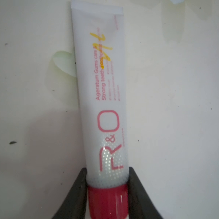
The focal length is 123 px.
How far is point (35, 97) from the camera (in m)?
0.097
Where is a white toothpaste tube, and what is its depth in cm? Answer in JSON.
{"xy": [103, 90], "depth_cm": 8.8}
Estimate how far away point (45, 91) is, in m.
0.099
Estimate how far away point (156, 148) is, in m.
0.114
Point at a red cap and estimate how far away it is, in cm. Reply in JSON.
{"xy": [108, 201], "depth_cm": 7.5}
